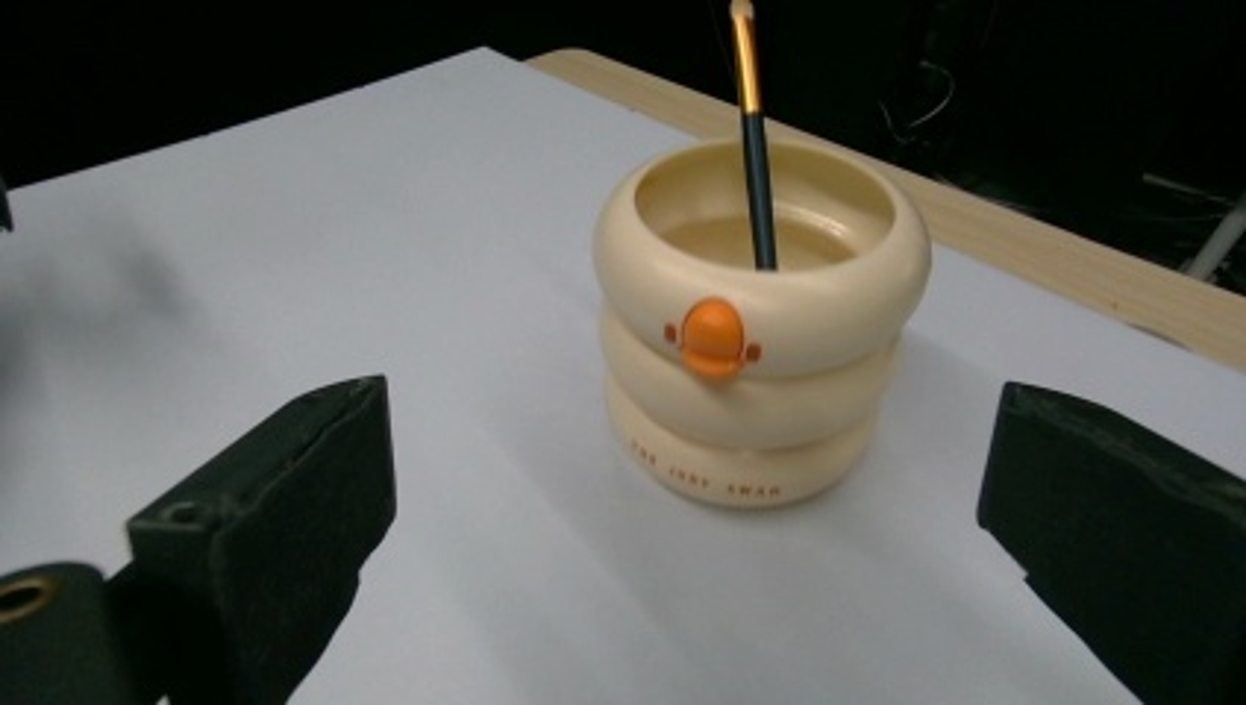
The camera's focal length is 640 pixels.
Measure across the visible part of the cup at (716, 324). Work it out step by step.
Real span ≈ 9.2 cm
Endpoints: (600, 324), (903, 324)
Span in the image = 903 - 600 = 303 px
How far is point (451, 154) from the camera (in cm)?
43.7
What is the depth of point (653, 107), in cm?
52.3
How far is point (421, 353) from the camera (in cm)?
29.4
